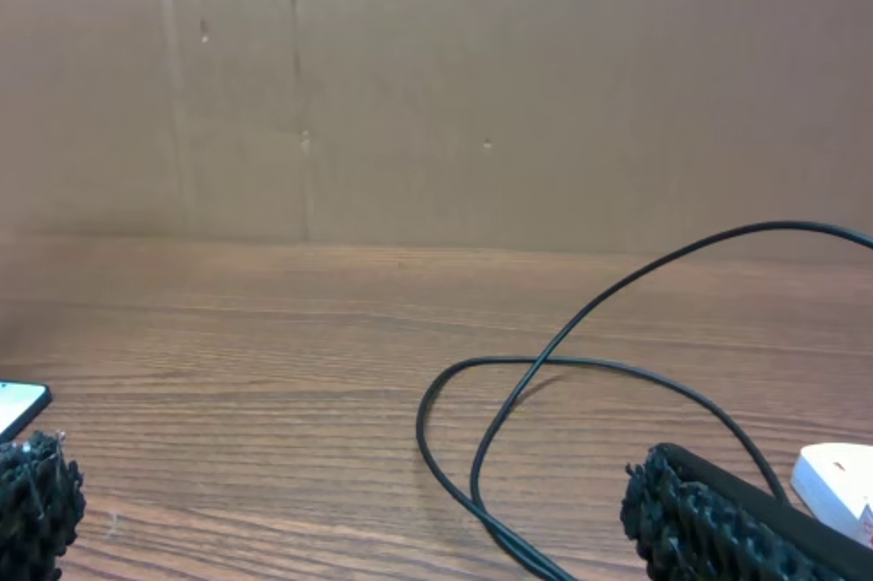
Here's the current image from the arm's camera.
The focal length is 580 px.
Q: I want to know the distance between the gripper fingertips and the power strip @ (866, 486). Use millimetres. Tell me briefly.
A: 328 millimeters from the fingertips.
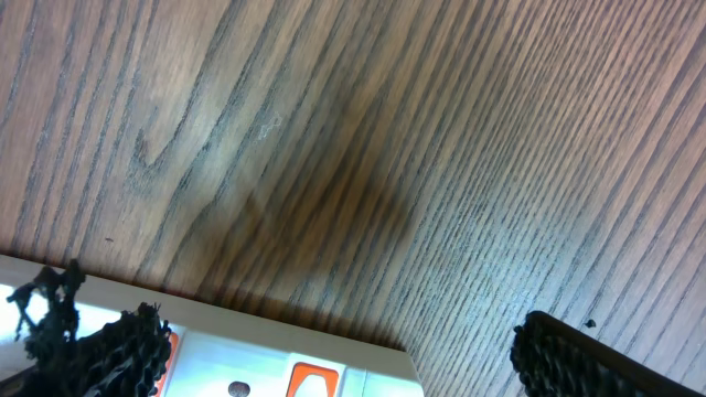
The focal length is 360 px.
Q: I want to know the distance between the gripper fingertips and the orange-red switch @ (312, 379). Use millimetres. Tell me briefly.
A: 37 millimeters from the fingertips.
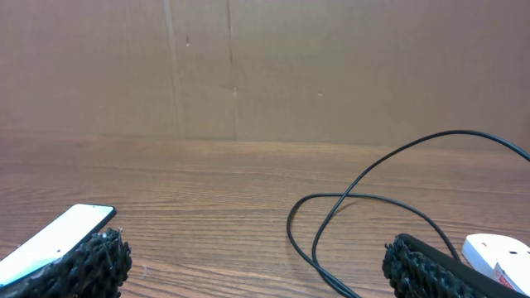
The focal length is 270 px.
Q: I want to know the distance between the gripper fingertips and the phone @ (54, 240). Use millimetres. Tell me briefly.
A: 382 millimeters from the fingertips.
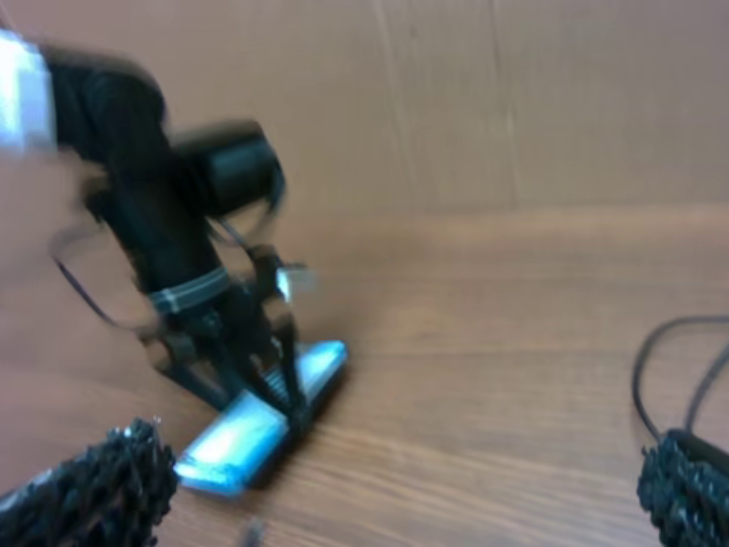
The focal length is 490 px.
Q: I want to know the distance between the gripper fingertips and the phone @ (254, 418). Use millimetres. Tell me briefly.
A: 322 millimeters from the fingertips.
